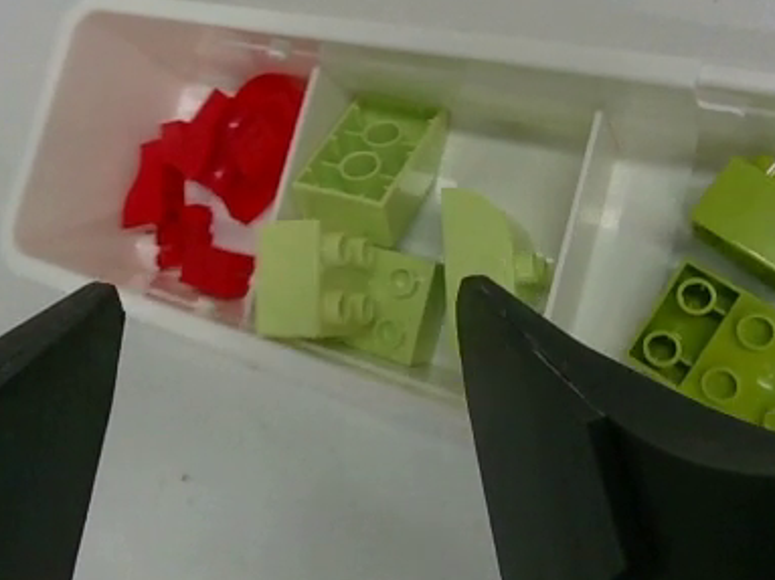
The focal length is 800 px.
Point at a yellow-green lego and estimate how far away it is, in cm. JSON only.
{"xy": [484, 243], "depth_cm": 21.8}
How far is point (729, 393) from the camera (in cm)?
19.8
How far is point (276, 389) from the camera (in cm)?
28.0
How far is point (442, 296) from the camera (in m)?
0.241
